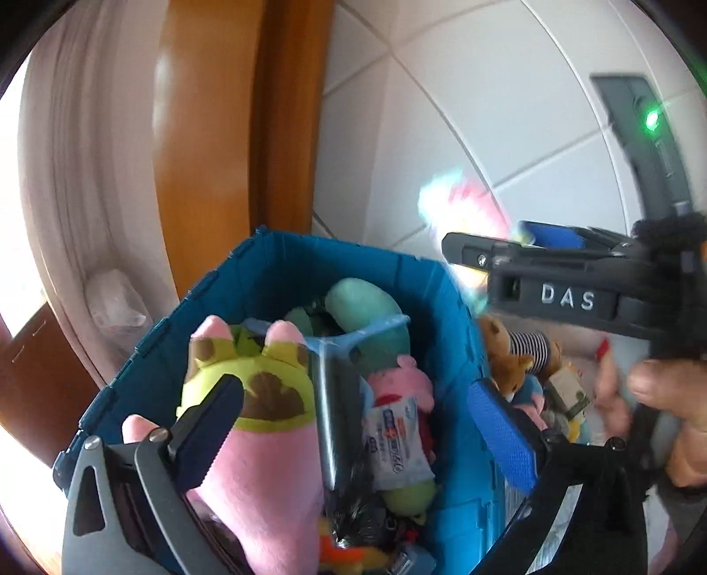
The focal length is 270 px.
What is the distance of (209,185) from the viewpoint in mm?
523

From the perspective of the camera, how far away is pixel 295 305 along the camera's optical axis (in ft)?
1.974

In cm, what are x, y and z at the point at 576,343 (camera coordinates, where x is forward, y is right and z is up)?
(76.1, 85.6, -17.0)

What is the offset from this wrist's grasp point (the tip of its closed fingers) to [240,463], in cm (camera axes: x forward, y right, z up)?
(3.1, -8.2, -8.7)

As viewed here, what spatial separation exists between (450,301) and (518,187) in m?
0.395

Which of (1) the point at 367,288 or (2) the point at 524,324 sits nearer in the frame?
(1) the point at 367,288

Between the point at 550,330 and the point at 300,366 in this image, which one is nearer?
the point at 300,366

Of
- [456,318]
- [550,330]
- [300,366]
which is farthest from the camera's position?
[550,330]

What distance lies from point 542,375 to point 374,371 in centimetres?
56.7

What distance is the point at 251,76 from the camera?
1.220 feet

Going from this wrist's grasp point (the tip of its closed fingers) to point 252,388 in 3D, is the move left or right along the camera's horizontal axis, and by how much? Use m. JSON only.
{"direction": "left", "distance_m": 0.082}

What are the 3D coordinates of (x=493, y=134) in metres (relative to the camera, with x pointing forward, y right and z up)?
(0.495, 0.337, 0.393)

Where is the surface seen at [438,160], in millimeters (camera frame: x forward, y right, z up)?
(564, 206, 331)

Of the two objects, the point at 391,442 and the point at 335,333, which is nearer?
the point at 391,442

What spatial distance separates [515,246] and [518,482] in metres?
0.099

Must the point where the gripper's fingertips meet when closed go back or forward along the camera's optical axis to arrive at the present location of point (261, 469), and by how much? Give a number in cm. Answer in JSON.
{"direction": "forward", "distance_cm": 3.5}

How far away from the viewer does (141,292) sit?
3.303 ft

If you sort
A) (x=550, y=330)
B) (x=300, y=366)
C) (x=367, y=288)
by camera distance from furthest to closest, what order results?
(x=550, y=330) > (x=367, y=288) > (x=300, y=366)

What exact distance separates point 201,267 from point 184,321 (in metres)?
0.418

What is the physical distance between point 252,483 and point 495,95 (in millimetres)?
790

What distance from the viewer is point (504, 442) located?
74 mm

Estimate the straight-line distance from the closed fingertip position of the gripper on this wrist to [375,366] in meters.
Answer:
0.330

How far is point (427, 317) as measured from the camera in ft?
1.818

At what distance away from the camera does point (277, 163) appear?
0.527 m

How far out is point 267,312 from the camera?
0.553 m

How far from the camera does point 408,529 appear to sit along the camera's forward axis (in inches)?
9.01

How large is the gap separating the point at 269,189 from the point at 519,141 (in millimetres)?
617
